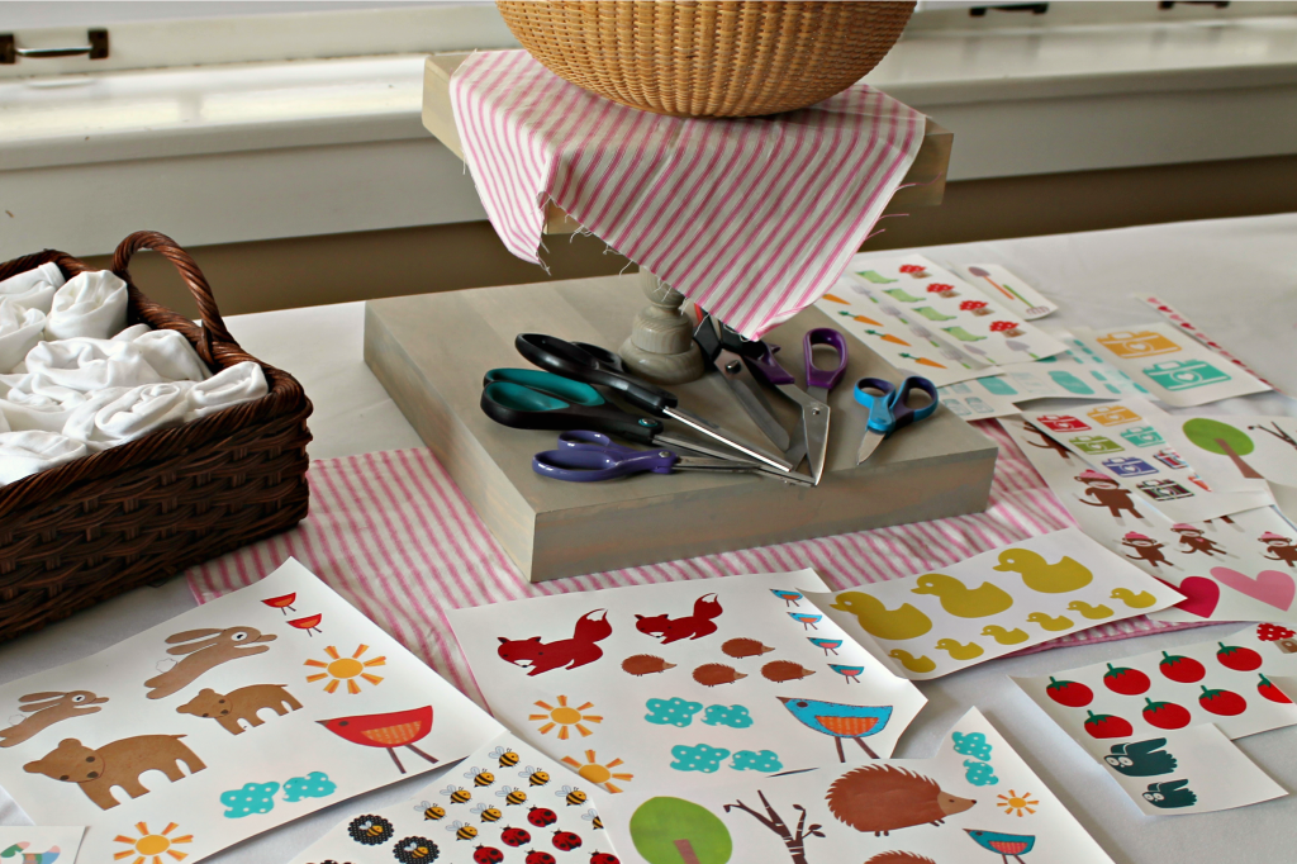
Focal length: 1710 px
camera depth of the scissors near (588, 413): 1003 millimetres
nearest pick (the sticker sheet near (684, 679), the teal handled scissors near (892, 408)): the sticker sheet
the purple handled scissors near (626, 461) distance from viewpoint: 974 millimetres
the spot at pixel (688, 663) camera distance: 905 millimetres
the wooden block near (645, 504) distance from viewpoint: 970 millimetres
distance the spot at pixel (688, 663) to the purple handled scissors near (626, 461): 131 millimetres
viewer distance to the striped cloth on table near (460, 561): 980 millimetres
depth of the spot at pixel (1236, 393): 1219 millimetres
